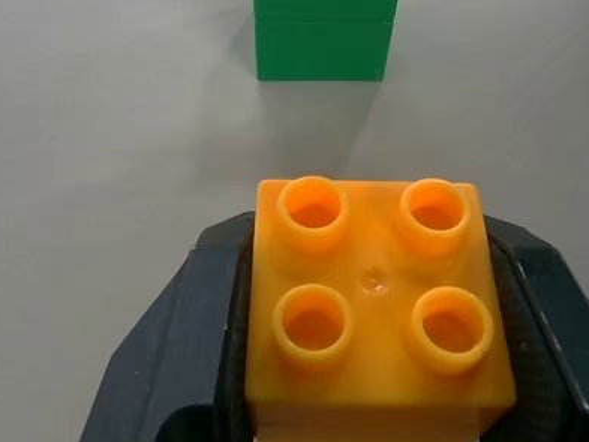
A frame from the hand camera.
- If I'm looking through this camera, how far away is pixel (328, 300) in mm?
- Maybe 74 millimeters.
- What's the 3D distance the small orange studded plastic cube @ (376, 319) to pixel (135, 237) in mm?
- 65 millimeters
